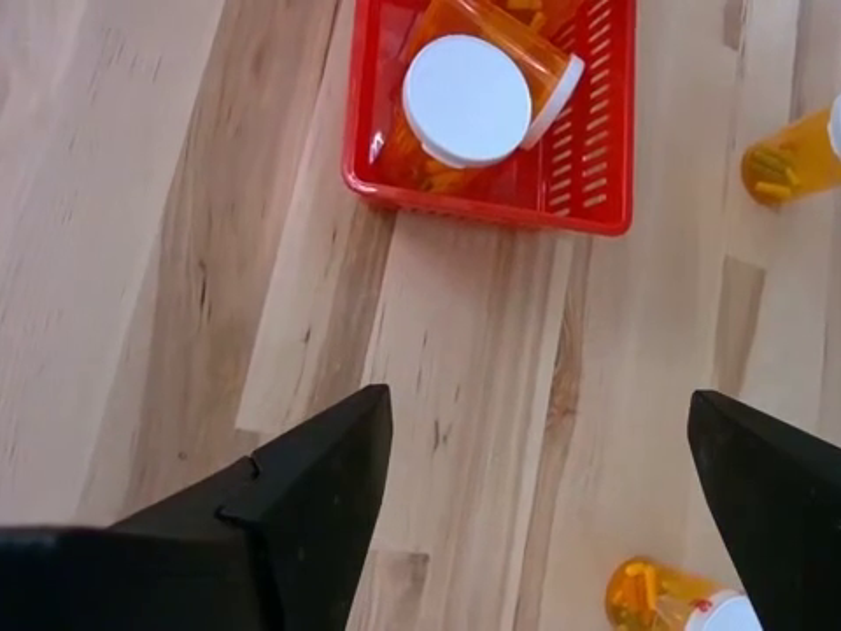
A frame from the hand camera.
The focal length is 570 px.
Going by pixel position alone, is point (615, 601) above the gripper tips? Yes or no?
No.

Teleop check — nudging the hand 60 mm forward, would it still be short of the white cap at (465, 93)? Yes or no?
Yes

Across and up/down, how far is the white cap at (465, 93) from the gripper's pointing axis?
It's 0.9 in to the left and 2.4 in up.

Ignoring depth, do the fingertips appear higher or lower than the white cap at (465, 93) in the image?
In the image, the fingertips appear lower than the white cap at (465, 93).

